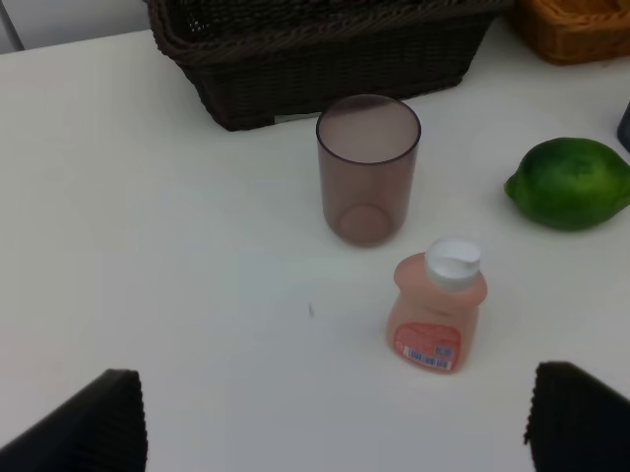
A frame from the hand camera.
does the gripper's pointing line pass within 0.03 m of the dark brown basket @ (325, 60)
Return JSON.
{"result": true}
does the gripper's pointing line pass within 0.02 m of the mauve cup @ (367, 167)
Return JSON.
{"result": false}
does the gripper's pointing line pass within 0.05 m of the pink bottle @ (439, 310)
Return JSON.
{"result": false}
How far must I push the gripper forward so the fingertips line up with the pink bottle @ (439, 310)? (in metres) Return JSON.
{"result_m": 0.185}
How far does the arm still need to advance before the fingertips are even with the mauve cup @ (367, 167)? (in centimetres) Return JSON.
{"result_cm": 25.8}
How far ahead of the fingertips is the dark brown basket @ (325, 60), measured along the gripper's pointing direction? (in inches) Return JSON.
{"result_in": 15.9}
